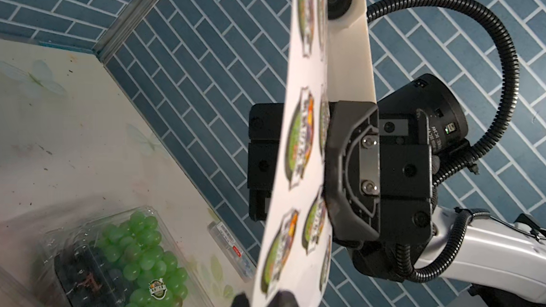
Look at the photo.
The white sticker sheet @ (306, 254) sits 2 centimeters from the gripper's fingertips.
